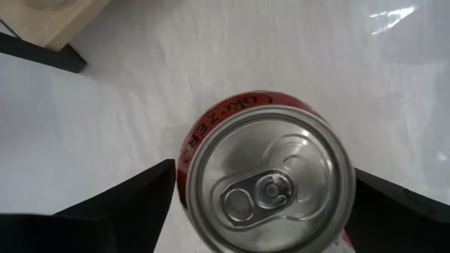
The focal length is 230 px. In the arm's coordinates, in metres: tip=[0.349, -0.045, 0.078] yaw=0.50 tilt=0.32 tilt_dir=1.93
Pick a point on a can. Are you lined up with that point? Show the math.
Can: at (271, 186)
Where the gripper would land: (248, 168)
Offset right in the picture: about 0.003 m
Offset up in the picture: about 0.001 m
Picture right, in the arm's axes = (cos(yaw), sin(yaw)) = (cos(0.50), sin(0.50)) = (0.878, 0.479)
Picture up, in the arm's axes = (-sin(yaw), cos(yaw)) = (-0.479, 0.878)
Move = offset right * picture right + offset up * picture up = 0.003 * (0.878, 0.479) + 0.001 * (-0.479, 0.878) = (0.002, 0.002) m
Goal = tip + move = (0.349, -0.045) + (0.002, 0.002) = (0.351, -0.043) m
Distance to move = sqrt(0.002^2 + 0.002^2) = 0.003 m
Lined up (within 0.02 m)? 0.003 < 0.02, so yes
